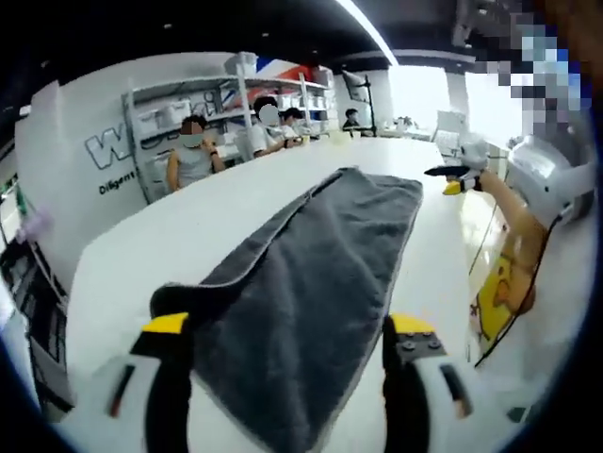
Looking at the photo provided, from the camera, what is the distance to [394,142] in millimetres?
1429

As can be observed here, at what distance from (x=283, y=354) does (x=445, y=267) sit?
258 mm

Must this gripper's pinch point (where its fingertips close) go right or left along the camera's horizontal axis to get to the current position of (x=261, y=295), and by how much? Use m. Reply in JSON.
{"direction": "left", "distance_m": 0.043}

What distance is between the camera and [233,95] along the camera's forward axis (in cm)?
285.7

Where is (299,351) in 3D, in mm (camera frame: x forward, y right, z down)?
(174, 4, 127)

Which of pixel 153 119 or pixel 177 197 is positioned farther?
pixel 153 119

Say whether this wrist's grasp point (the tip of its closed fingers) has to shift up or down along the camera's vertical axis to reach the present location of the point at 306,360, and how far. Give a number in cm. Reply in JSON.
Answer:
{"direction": "down", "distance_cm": 8.1}

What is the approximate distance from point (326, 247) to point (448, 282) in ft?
0.661

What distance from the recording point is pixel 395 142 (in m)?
1.417

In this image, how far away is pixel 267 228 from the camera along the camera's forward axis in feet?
1.272

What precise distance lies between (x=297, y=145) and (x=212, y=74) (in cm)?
269.8

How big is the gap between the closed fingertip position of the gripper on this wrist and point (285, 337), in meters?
0.095

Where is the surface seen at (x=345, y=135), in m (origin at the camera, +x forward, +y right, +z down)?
(1.646, 0.454, -0.836)

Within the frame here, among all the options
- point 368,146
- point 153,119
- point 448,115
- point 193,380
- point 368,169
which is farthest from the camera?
point 448,115

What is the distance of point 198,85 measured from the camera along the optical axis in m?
2.186

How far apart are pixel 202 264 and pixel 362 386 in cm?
32.1

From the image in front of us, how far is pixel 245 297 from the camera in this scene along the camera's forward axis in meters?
0.248

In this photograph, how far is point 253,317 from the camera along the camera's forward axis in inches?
8.58

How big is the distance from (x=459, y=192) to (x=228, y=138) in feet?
8.904

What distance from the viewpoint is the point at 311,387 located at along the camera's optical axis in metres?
0.138

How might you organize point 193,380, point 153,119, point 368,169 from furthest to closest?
1. point 153,119
2. point 368,169
3. point 193,380

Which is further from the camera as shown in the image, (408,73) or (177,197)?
(408,73)

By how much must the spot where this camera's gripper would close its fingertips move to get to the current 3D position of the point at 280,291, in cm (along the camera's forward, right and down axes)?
(12.7, -1.8, 3.4)

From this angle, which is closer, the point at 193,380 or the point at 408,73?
the point at 193,380

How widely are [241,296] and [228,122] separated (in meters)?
3.793

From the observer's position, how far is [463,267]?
223 mm

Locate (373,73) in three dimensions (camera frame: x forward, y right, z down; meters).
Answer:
(4.414, 2.406, -4.739)
